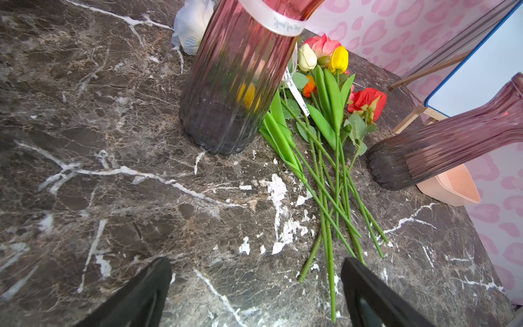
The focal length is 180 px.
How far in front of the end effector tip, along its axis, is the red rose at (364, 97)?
Approximately 37.0 cm

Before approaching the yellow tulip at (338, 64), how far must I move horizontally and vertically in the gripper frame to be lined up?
Right 15.5 cm, then up 8.8 cm

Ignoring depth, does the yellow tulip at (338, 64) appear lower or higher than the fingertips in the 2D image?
Higher

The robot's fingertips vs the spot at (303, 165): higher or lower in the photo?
Lower

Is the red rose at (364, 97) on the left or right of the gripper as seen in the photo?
Right

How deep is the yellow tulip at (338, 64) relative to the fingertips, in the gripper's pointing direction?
Approximately 31.9 cm

